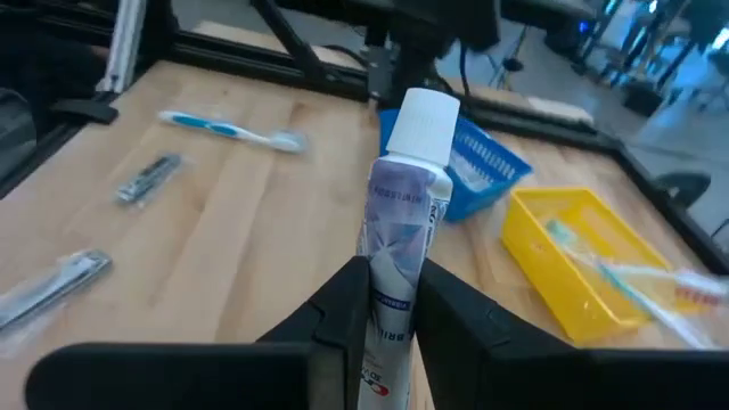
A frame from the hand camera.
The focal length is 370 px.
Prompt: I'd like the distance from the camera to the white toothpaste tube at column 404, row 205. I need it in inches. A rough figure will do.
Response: About 4 in.

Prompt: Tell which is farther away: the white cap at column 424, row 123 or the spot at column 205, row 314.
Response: The spot at column 205, row 314.

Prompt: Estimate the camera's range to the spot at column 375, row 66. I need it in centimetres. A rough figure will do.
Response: About 61 cm.

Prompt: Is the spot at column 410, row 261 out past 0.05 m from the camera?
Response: Yes.

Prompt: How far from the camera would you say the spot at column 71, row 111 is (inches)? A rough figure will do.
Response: About 15 in.

